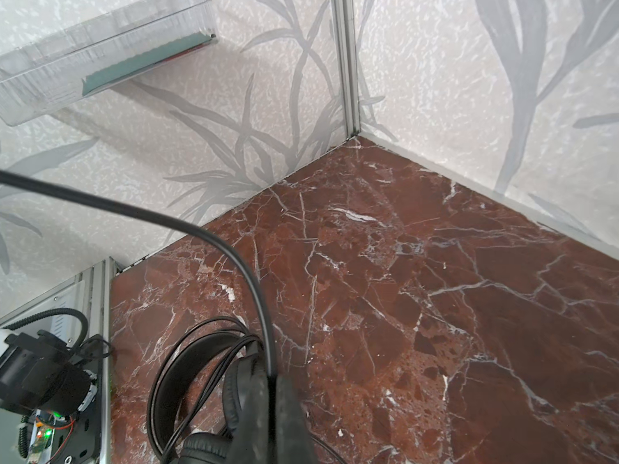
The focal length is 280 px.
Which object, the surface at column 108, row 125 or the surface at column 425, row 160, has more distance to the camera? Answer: The surface at column 425, row 160.
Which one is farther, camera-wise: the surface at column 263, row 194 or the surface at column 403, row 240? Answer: The surface at column 263, row 194.
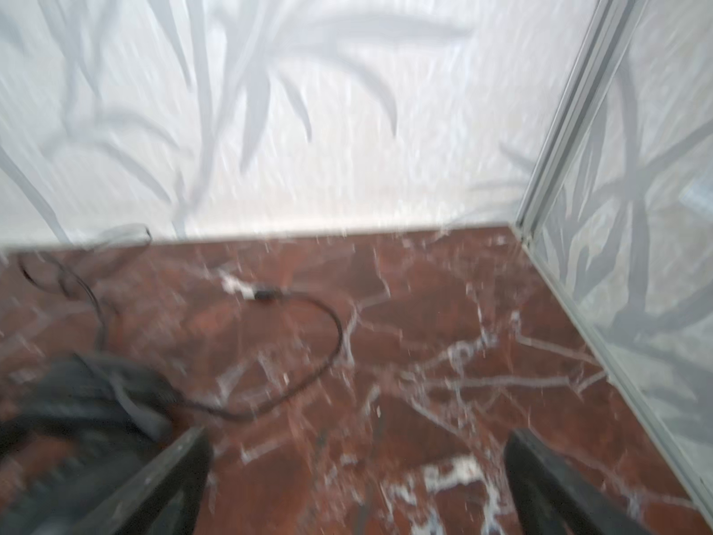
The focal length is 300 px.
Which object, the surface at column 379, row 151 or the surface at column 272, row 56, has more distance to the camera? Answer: The surface at column 379, row 151.
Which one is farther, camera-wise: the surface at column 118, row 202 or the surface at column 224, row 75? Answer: The surface at column 118, row 202.
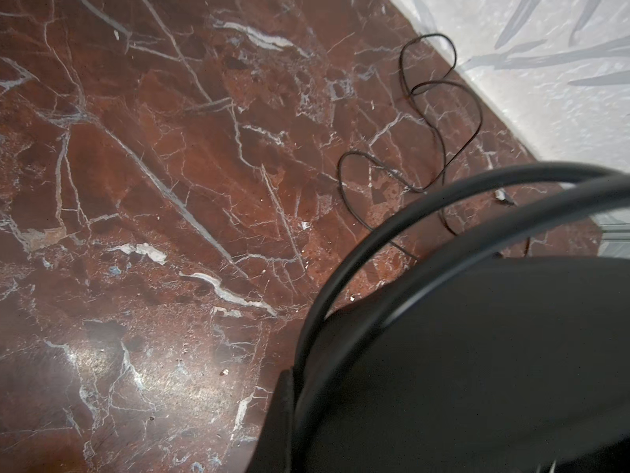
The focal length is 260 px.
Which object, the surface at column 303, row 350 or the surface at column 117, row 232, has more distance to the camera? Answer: The surface at column 117, row 232.
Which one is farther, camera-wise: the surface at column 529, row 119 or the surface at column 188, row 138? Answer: The surface at column 529, row 119.
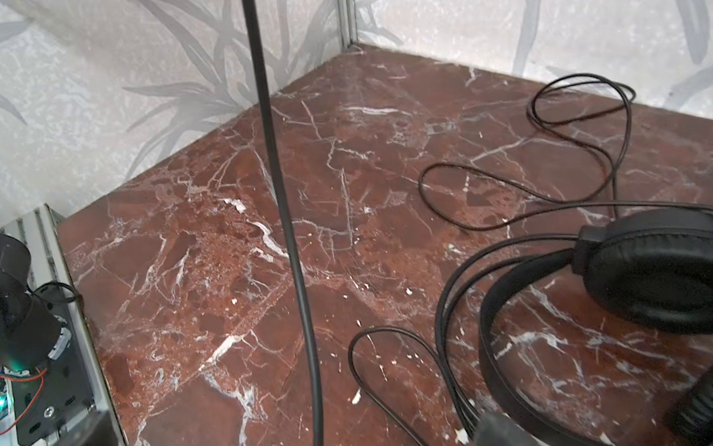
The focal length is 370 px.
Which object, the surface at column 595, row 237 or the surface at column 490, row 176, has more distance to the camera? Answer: The surface at column 490, row 176.
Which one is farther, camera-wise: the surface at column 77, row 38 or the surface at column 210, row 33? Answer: The surface at column 210, row 33.
